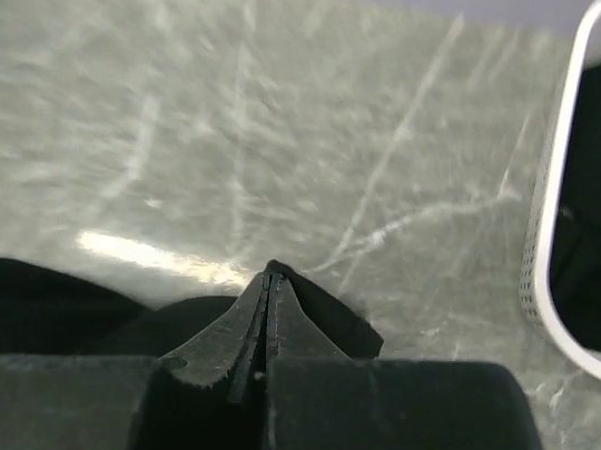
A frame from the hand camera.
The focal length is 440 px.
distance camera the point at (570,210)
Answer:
The depth is 40.1 cm.
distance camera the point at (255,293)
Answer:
The depth is 12.3 cm.
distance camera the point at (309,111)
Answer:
The depth is 47.5 cm.
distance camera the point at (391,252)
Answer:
The depth is 43.6 cm.
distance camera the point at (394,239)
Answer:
The depth is 43.9 cm.
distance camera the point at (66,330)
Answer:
The depth is 42.1 cm.
